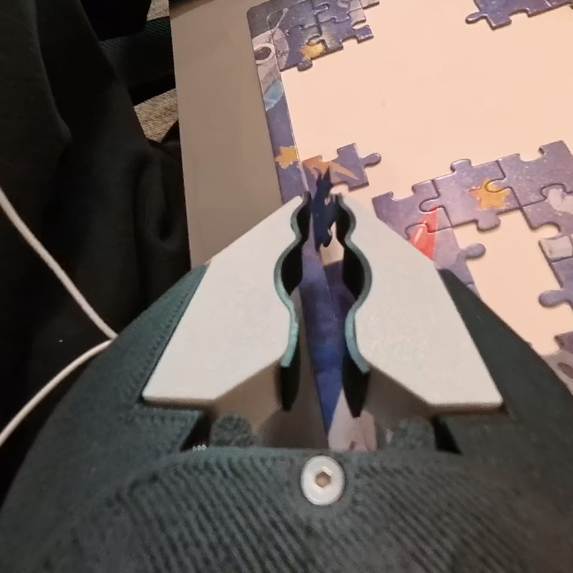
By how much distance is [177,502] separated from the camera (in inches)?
2.16

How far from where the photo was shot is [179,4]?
26.7cm

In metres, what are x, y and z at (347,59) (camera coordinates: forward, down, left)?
(0.202, -0.141, -0.038)

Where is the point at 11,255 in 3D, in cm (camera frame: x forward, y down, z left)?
(16.1, -1.5, 11.0)

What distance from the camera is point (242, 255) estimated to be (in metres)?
0.100

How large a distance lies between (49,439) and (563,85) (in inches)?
9.21

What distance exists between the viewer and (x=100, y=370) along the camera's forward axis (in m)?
0.076

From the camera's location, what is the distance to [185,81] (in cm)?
24.1

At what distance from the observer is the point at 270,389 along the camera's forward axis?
0.243 ft

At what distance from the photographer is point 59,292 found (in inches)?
7.03

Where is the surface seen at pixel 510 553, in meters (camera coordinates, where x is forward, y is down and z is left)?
(0.047, 0.031, -0.027)

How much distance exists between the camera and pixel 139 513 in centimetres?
5.4

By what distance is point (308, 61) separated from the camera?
21.1cm
